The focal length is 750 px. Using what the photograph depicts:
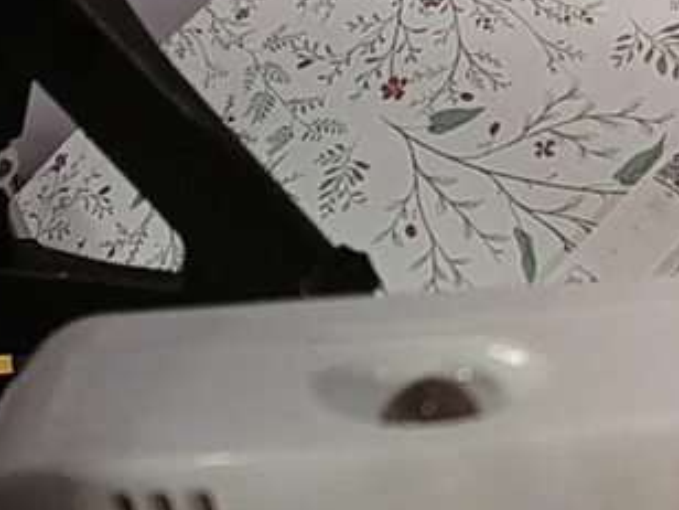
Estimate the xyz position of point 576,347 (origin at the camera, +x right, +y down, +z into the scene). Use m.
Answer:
(0.012, 0.005, 0.038)

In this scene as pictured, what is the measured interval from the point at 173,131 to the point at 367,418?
5.1cm

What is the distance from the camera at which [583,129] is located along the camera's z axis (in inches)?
14.30

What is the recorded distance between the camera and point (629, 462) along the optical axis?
33 mm

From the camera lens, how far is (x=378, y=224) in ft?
1.290

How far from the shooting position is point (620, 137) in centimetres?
35.1

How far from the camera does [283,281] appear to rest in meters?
0.079

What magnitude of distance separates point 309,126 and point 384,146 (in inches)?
2.34

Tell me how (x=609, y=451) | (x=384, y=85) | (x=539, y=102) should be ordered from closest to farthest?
(x=609, y=451) < (x=539, y=102) < (x=384, y=85)

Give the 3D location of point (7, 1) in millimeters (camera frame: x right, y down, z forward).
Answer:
(-42, -31, 85)

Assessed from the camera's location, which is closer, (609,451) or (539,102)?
(609,451)

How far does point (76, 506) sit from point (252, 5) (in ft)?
1.841

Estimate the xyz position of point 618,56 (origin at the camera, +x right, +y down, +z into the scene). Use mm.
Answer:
(148, -108, 376)

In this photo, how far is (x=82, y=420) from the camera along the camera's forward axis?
37mm

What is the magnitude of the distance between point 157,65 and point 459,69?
363 mm

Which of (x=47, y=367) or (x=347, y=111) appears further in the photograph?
(x=347, y=111)

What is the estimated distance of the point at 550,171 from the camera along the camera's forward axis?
14.21 inches

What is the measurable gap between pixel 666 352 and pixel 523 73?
386 millimetres

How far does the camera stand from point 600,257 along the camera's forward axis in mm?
303

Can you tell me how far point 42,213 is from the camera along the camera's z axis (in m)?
0.549

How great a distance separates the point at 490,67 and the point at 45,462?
407 millimetres

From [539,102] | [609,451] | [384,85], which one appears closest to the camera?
[609,451]
